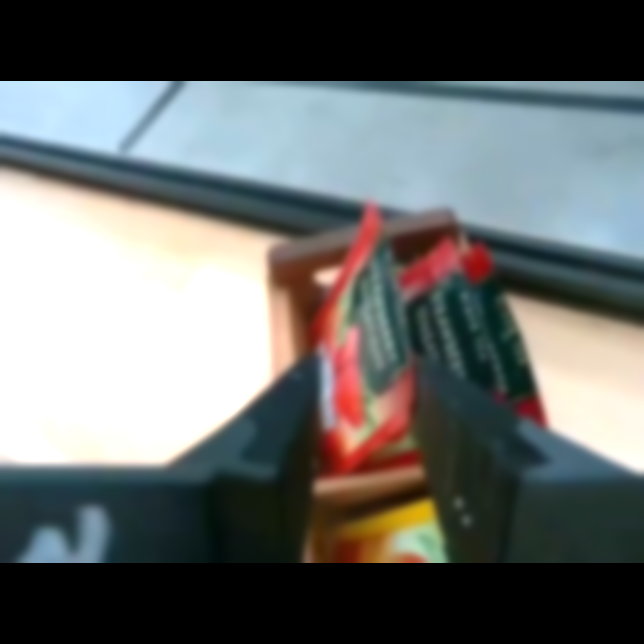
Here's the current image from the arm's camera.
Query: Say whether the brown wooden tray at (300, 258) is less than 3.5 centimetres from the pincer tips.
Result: No.
